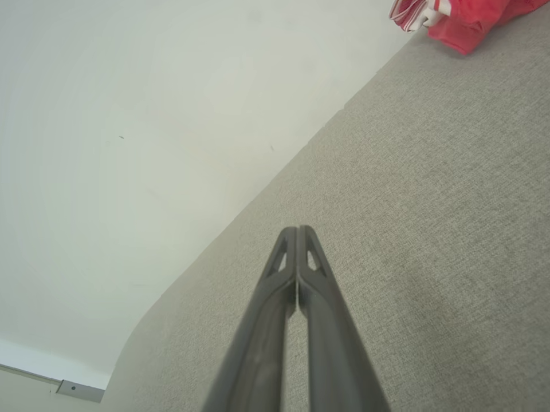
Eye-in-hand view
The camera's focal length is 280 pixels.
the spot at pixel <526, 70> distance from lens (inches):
7.5
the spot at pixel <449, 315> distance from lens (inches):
5.2
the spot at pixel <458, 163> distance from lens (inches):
7.4
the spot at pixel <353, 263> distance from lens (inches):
8.3
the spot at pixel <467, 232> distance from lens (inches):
5.9
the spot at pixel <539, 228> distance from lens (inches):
4.8
